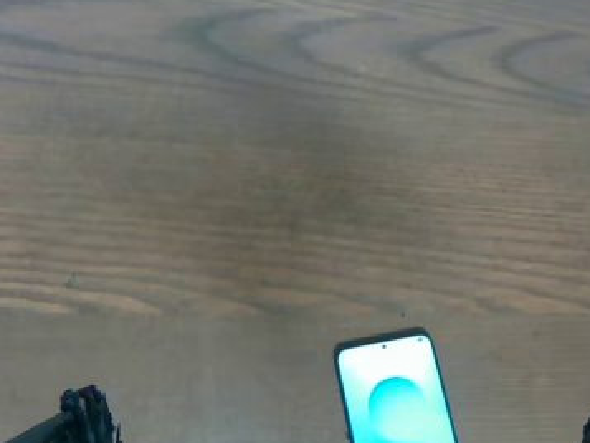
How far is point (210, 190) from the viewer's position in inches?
17.31

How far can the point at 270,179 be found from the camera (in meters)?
0.446

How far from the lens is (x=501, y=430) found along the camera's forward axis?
0.379 metres

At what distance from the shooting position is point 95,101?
46.5 cm

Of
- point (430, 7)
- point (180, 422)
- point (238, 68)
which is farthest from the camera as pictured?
point (430, 7)

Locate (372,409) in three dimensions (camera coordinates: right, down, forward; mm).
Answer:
(56, 134, 374)

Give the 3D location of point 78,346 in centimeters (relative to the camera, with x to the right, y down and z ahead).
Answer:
(-15.1, 8.8, 39.0)

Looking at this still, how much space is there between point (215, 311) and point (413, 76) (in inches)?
10.90

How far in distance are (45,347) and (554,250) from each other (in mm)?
402

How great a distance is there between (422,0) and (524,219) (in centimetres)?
24.1

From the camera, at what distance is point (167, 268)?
41.4 cm

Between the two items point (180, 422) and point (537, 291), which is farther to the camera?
point (537, 291)

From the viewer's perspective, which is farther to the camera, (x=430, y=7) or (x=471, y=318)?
(x=430, y=7)

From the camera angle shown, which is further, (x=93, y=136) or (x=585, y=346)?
(x=93, y=136)

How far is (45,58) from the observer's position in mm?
478

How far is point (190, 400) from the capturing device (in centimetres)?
37.9

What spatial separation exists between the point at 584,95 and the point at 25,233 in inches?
19.81

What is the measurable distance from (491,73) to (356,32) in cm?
13.4

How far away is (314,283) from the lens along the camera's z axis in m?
0.415

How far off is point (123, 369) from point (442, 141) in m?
0.317

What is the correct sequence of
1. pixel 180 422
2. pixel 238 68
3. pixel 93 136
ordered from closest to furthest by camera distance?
pixel 180 422, pixel 93 136, pixel 238 68

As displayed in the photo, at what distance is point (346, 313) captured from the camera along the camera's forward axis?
0.407 metres

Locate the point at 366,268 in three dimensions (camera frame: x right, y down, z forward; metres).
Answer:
(0.057, 0.038, 0.422)
